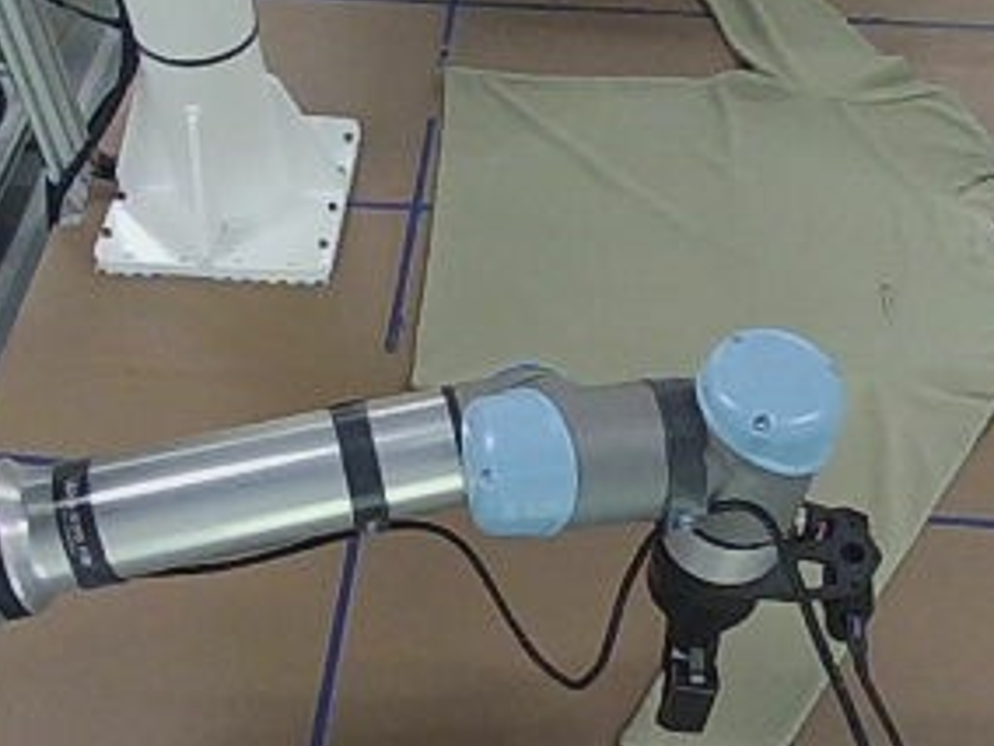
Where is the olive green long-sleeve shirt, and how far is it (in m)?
(827, 187), 1.500 m
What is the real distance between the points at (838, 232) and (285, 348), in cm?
62.7
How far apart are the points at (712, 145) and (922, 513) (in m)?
0.560
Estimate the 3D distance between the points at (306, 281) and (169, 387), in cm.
19.4
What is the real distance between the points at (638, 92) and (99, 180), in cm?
64.6
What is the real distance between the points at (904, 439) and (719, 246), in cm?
32.1
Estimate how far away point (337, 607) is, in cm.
116.8
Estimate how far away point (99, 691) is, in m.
1.122
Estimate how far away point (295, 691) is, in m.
1.121
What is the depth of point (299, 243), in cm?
141.5
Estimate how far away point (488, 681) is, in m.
1.125
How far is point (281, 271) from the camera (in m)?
1.405
